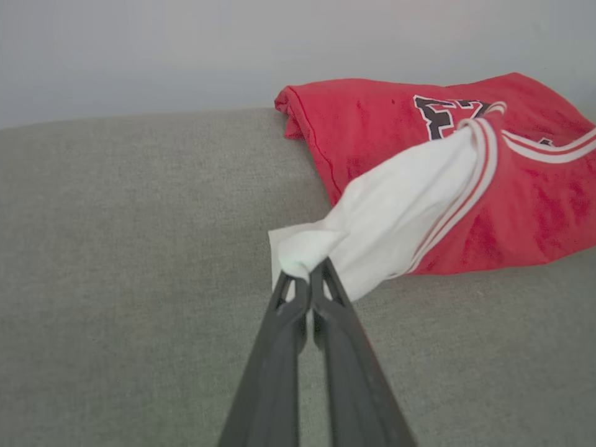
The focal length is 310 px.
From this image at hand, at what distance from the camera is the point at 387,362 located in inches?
7.29

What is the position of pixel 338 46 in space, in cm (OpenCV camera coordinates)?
(4.6, -20.6, 34.4)

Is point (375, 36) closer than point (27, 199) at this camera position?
No

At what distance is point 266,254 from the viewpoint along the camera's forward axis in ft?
0.695

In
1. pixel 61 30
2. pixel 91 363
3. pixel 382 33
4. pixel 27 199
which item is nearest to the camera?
pixel 91 363

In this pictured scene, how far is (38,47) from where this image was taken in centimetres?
29.4

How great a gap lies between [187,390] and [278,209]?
0.127 meters

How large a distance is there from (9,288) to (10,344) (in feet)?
0.115

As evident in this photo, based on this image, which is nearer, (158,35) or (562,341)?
(562,341)

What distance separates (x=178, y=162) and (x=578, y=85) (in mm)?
634

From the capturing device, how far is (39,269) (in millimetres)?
195

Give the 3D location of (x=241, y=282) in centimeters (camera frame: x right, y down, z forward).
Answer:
(-3.6, 3.8, 20.0)

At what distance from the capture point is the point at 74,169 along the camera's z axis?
0.234m

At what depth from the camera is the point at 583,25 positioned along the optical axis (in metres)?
0.371

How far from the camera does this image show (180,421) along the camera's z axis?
0.164 metres

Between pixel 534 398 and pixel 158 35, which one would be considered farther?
pixel 158 35

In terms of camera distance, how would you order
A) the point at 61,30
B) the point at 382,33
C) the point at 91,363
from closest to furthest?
the point at 91,363 → the point at 61,30 → the point at 382,33

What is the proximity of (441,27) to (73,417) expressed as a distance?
48.2cm

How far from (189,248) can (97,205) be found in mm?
77

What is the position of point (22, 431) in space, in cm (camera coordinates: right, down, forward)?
(-14.3, 10.8, 15.5)

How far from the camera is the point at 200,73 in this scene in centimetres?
34.6

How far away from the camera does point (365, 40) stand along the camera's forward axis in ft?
1.129

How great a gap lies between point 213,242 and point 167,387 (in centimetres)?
8.9
